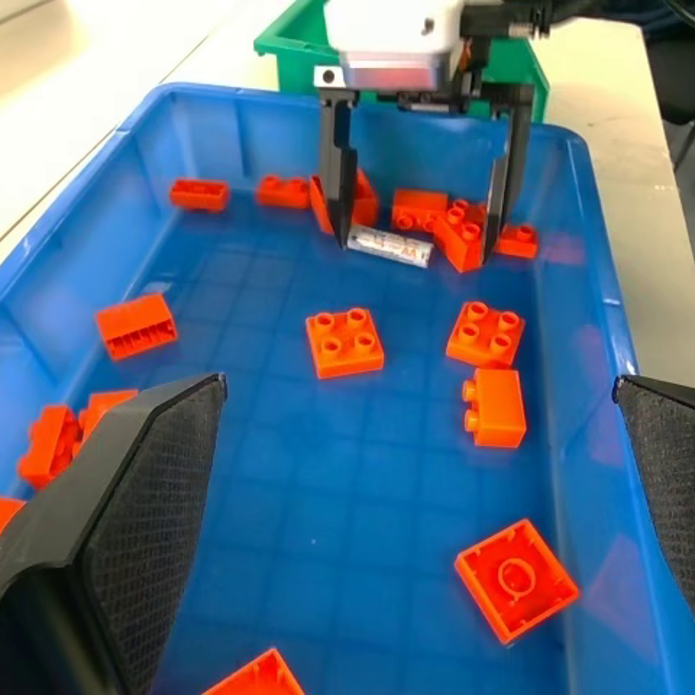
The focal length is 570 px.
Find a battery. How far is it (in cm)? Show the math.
Location: (391, 248)
Opposite edges: (350, 235), (428, 256)
Apparent size = √((428 − 350)² + (256 − 235)²) = 81 px
Real size ≈ 4.3 cm
Depth = focal length × real size / apparent size = 570 × 4.3 / 81 = 30.3 cm
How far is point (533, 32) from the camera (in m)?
0.20
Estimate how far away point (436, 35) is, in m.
0.18
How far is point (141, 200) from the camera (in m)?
0.29
